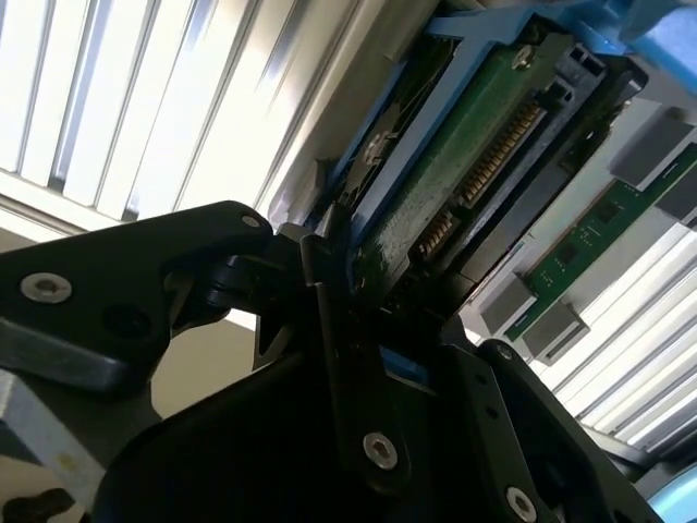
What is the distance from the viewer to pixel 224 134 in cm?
22.3

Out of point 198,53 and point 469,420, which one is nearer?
point 469,420

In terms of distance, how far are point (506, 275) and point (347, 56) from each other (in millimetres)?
154

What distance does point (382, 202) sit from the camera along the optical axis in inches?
4.88

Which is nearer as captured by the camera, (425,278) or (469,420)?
(469,420)

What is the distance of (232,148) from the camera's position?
8.91 inches

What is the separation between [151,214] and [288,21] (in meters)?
0.128

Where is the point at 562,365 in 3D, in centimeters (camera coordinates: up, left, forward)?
(-7.4, -15.6, 31.3)

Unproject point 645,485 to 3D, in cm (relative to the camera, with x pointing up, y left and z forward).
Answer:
(-18.2, -24.4, 35.2)

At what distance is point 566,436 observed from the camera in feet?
0.291

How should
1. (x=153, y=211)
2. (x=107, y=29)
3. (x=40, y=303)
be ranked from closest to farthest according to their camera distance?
(x=40, y=303)
(x=107, y=29)
(x=153, y=211)

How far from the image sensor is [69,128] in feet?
0.717

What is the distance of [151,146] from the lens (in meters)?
0.224

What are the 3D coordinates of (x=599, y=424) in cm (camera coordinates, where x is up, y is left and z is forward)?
(-13.0, -20.4, 34.8)

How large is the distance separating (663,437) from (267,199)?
37.9cm

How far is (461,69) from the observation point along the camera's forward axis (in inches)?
4.47

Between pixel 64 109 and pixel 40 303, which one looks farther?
pixel 64 109

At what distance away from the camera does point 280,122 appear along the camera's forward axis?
0.220 m

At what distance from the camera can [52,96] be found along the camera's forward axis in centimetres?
21.1

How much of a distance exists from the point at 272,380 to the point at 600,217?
8.94 inches

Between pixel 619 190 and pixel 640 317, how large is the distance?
0.113m

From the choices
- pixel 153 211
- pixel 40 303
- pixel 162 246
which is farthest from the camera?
pixel 153 211

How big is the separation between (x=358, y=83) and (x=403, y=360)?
6.12 inches
